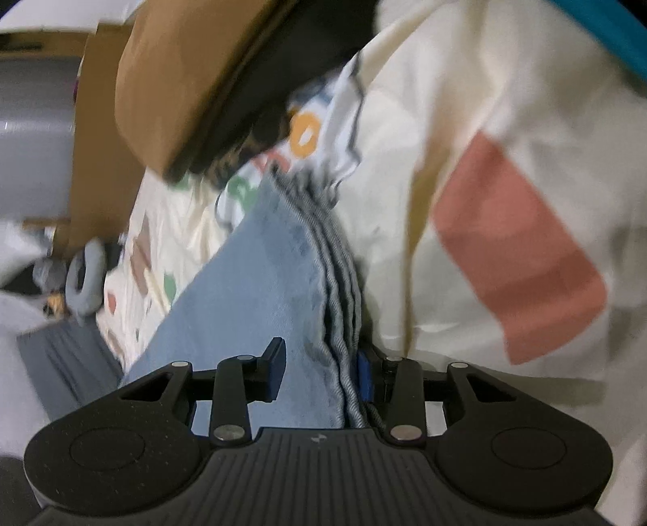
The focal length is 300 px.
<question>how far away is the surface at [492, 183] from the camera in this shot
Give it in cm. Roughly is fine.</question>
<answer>8 centimeters</answer>
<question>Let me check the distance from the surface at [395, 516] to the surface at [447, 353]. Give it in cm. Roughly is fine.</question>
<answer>8 centimeters</answer>
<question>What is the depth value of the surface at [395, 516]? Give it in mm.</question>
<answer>35 millimeters</answer>
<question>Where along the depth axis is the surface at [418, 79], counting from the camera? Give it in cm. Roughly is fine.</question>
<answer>9 centimeters</answer>
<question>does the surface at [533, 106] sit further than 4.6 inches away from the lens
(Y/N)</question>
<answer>N</answer>
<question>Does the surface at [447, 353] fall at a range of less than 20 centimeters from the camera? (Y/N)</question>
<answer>Y</answer>
